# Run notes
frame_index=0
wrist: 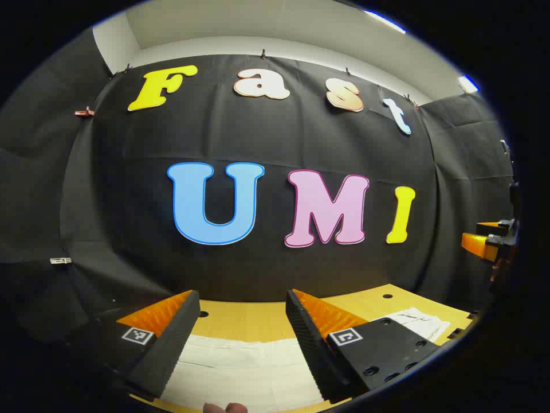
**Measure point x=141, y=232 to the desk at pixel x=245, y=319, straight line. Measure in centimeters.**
roughly 53.7 centimeters

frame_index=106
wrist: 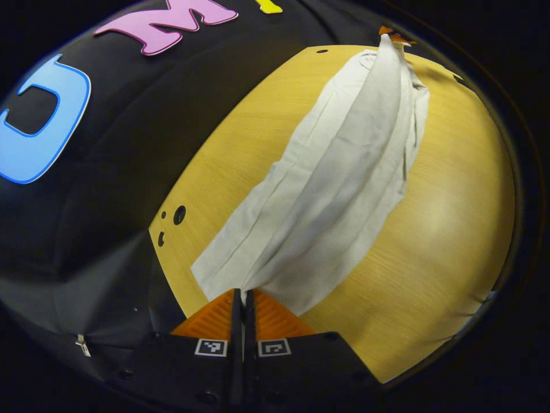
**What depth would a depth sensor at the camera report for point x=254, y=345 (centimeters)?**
roughly 6.3 centimeters

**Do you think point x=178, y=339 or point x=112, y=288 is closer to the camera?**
point x=178, y=339

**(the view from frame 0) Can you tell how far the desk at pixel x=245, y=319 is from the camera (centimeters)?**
roughly 57.0 centimeters

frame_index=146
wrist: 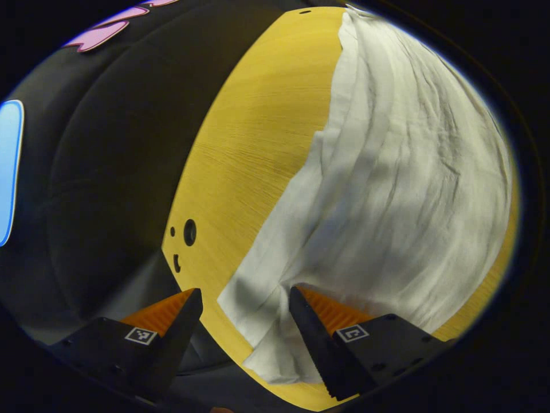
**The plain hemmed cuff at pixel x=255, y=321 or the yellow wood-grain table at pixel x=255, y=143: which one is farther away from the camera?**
the yellow wood-grain table

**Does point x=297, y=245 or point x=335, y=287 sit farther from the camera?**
point x=297, y=245

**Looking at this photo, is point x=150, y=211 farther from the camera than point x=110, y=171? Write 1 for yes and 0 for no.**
1

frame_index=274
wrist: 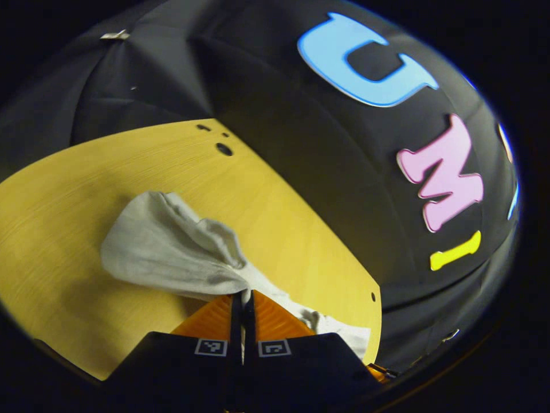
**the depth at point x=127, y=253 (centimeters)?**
roughly 11.6 centimeters

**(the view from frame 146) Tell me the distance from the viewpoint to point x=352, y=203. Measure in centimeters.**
roughly 14.1 centimeters

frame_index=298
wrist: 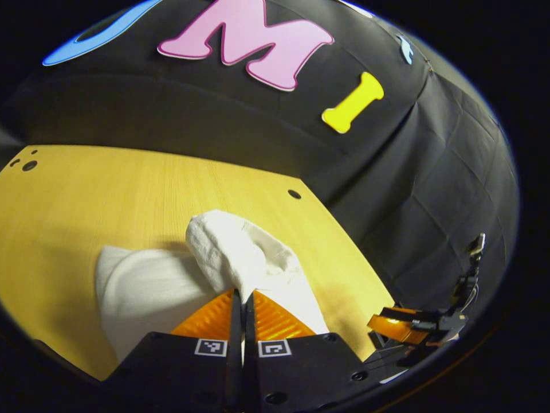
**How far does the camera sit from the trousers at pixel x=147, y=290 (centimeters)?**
roughly 14.0 centimeters

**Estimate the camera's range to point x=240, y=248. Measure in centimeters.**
roughly 15.4 centimeters

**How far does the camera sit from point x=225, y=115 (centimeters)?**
roughly 41.6 centimeters

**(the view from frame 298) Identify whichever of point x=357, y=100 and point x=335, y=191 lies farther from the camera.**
point x=335, y=191

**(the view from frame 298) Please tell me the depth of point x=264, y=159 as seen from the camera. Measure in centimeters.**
roughly 61.0 centimeters

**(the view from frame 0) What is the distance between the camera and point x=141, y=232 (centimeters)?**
roughly 53.5 centimeters

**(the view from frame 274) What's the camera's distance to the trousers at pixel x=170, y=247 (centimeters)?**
roughly 13.4 centimeters

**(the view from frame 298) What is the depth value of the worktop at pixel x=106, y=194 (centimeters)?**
roughly 24.1 centimeters

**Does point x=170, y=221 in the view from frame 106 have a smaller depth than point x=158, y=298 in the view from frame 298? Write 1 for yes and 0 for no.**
0

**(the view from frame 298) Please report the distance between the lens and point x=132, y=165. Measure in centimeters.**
roughly 33.7 centimeters

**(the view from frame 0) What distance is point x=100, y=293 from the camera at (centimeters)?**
roughly 40.3 centimeters

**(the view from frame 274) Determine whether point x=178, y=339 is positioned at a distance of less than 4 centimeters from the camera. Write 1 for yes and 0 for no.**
0

